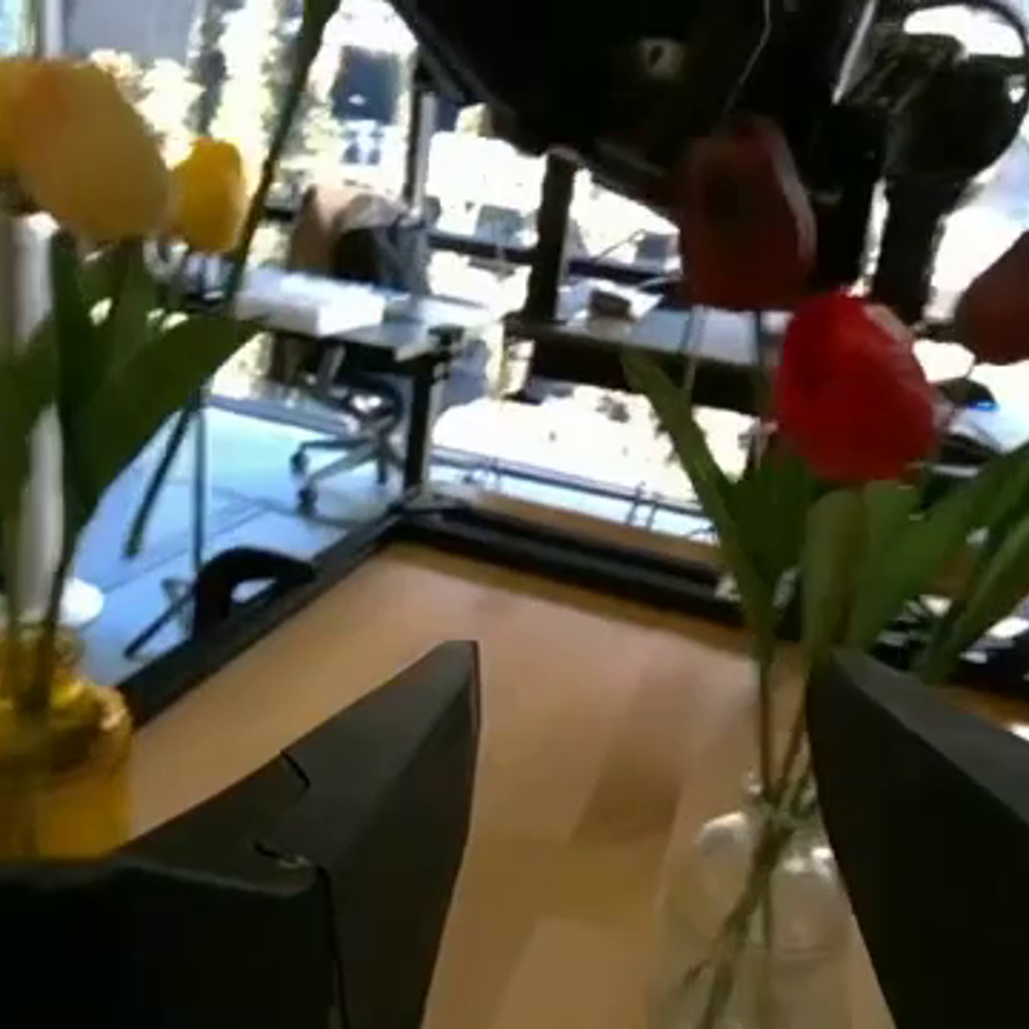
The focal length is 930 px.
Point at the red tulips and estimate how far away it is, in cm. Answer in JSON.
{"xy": [856, 387], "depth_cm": 18.1}
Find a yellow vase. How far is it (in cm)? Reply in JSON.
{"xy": [38, 750], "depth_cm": 33.8}
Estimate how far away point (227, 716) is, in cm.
52.7
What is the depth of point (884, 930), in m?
0.085
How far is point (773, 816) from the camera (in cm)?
32.4
